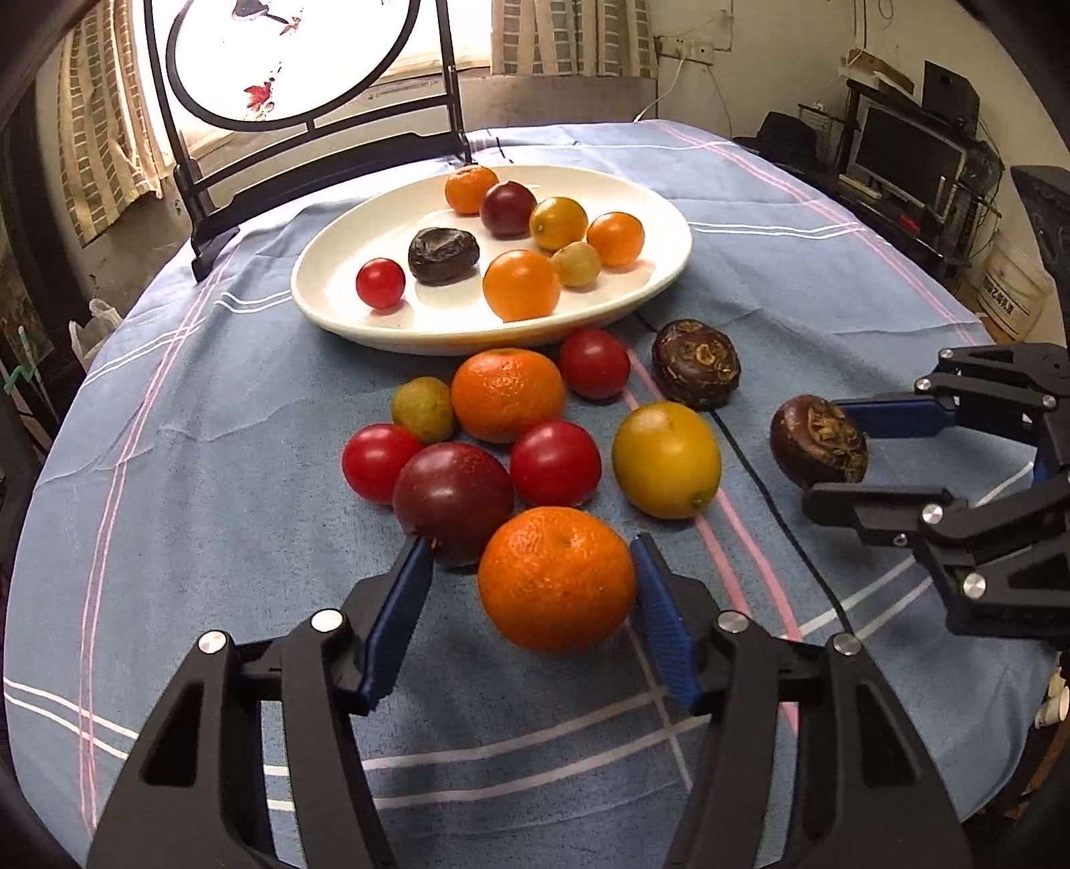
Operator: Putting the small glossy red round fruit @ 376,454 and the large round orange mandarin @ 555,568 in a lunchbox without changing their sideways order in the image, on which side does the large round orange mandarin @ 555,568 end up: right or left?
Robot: right
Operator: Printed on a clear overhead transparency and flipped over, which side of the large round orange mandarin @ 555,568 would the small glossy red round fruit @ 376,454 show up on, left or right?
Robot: right
